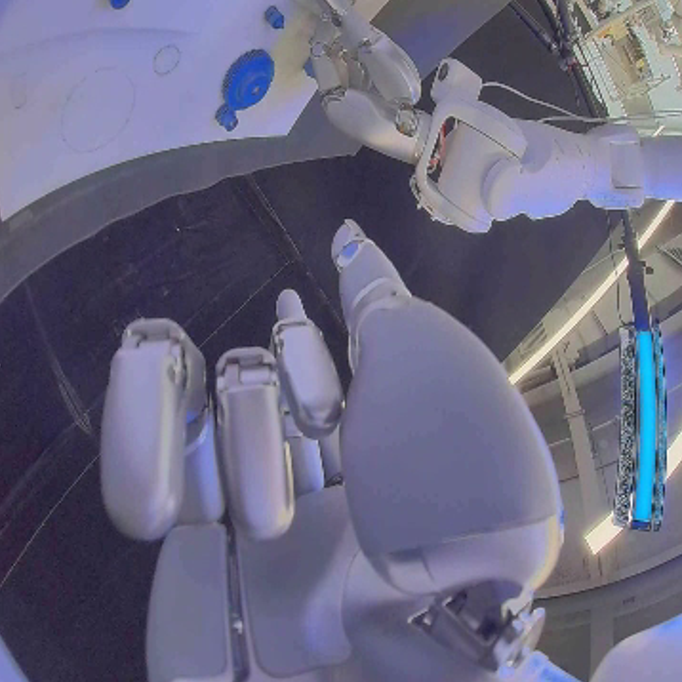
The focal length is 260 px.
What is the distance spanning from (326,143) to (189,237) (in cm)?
47.4

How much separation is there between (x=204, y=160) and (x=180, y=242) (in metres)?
0.505

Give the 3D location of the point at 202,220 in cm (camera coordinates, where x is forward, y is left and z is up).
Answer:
(71.5, 44.0, 29.8)

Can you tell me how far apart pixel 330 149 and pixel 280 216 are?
0.356 m

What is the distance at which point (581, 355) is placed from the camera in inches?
94.75

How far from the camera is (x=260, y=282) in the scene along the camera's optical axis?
2.821ft

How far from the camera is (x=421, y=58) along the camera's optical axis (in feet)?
1.392

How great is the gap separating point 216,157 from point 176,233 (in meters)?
0.495

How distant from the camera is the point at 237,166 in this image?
359mm

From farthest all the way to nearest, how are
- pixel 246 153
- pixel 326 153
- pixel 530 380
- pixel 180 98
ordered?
1. pixel 530 380
2. pixel 326 153
3. pixel 246 153
4. pixel 180 98

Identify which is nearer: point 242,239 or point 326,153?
point 326,153

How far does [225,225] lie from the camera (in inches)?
30.19

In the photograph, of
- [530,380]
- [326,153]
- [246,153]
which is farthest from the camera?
[530,380]

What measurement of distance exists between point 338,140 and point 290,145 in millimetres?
202

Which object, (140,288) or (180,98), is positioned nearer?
(180,98)

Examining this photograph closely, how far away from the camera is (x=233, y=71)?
0.622ft

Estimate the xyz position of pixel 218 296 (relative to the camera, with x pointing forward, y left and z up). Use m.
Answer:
(0.775, 0.397, 0.112)

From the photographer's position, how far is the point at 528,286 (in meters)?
1.042

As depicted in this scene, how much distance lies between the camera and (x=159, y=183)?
0.808 feet

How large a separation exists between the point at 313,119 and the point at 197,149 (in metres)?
0.238

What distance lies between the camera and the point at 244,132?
0.302 meters

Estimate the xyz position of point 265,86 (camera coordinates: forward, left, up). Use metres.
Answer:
(0.224, 0.089, 0.222)

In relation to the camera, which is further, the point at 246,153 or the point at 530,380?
the point at 530,380
